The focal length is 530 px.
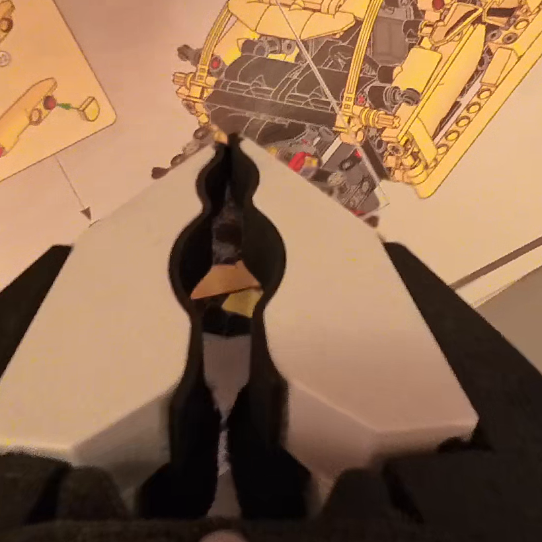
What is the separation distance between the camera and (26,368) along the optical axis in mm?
73

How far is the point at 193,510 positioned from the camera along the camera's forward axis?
158 millimetres

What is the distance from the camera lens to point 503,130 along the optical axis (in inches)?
6.13

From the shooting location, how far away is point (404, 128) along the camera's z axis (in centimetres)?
15.3

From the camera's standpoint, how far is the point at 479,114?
155 mm

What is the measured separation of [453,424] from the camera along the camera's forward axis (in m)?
0.07

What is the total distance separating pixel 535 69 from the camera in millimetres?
156

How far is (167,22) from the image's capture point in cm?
14.3
